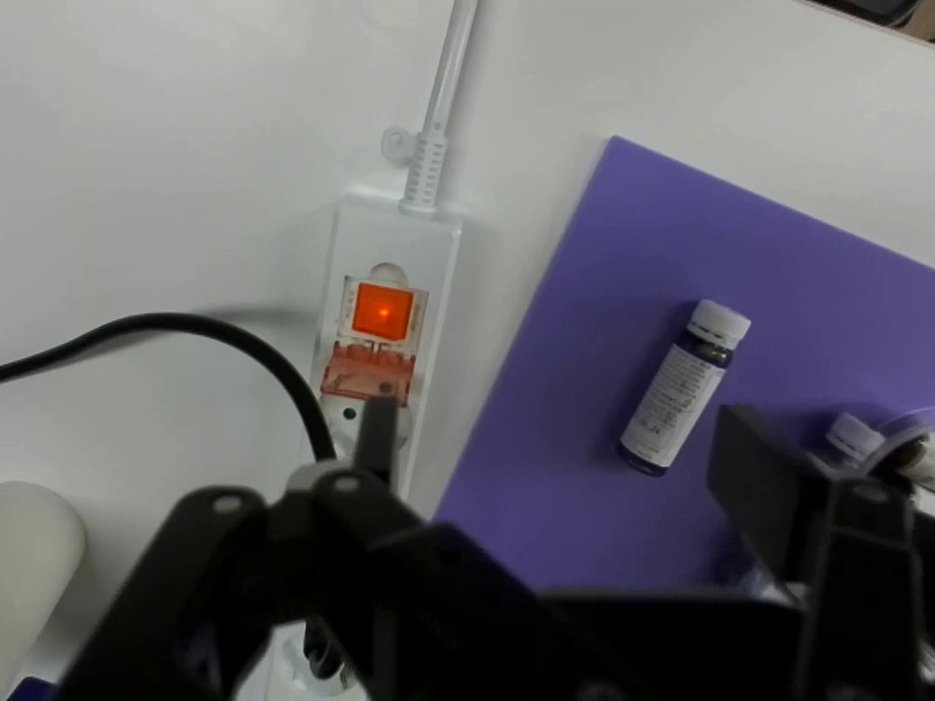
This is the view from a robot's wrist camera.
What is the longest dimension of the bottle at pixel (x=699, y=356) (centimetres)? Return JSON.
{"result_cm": 8.0}
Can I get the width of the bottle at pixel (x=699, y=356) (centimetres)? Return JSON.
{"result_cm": 2.4}
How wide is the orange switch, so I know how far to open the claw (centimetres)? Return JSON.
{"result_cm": 2.2}
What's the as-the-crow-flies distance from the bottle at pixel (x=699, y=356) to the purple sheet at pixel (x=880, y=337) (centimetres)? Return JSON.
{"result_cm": 8.8}
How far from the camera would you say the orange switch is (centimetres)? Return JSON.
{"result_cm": 27.8}
